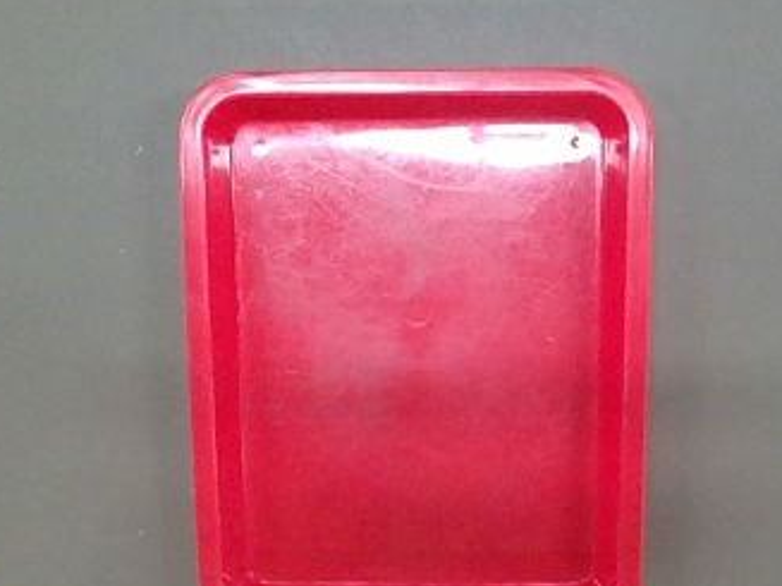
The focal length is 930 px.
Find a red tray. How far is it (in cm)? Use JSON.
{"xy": [414, 355], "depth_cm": 56.1}
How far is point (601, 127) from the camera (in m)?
0.531
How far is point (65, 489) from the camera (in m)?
0.580
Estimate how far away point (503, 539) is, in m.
0.576
